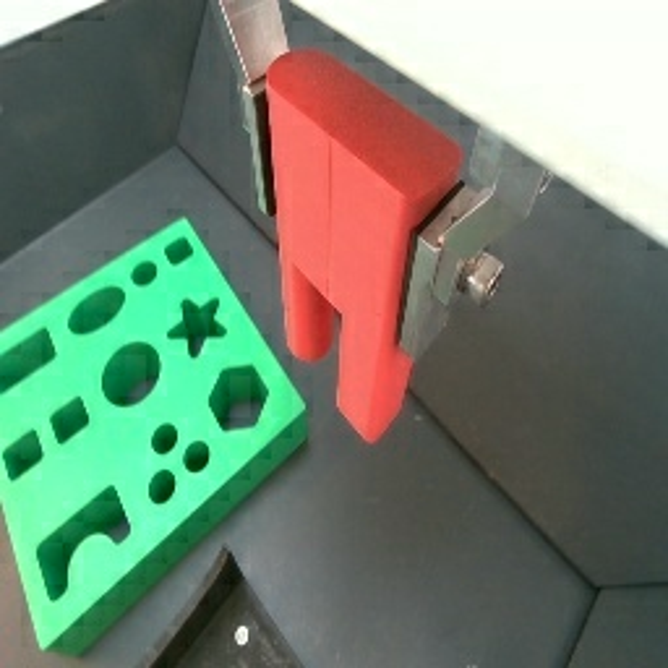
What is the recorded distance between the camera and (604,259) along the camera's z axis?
32.7 cm

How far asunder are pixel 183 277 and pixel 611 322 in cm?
39.2

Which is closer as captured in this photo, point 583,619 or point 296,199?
point 296,199

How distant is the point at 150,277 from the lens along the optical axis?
1.455 feet

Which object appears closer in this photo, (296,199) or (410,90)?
(296,199)

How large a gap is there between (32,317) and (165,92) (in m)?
0.29

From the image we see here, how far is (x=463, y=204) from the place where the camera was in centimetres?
10.5

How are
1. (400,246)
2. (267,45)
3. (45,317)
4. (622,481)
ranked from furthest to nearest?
(45,317)
(622,481)
(267,45)
(400,246)

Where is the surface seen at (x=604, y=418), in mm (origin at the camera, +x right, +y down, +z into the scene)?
(228, 52, 332)

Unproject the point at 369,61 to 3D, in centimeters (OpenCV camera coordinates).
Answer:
(4.5, -21.6, 42.7)

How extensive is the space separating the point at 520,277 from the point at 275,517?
10.74 inches

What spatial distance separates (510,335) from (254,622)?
0.29m

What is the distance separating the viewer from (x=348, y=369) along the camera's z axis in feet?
0.53

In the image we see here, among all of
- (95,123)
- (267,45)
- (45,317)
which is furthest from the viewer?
(95,123)

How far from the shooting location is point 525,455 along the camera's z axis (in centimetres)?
36.5

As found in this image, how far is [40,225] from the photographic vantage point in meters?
0.51

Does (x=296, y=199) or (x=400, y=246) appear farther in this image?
(x=296, y=199)

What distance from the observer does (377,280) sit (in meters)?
0.12

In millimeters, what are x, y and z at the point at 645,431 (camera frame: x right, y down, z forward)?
(251, 58, 317)

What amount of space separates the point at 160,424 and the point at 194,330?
103 mm

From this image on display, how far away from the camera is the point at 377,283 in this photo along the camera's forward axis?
0.404 feet

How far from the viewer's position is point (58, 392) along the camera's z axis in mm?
361

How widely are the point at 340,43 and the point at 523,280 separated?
0.27 meters
